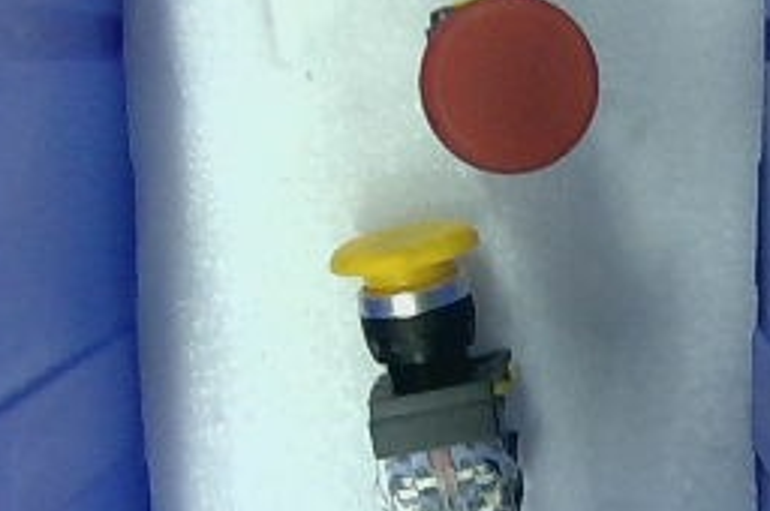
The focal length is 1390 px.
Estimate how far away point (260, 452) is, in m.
0.381
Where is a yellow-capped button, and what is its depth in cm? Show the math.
Location: (401, 260)
Opposite edges: (337, 273), (476, 244)
Span in pixels = √((476 - 337)² + (273 - 244)²) = 142 px
Actual span ≈ 3.5 cm
Distance from the camera = focal length × actual span / span in pixels = 1390 × 3.5 / 142 = 34.3 cm
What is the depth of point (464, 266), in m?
0.359
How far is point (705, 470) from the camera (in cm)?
38.2
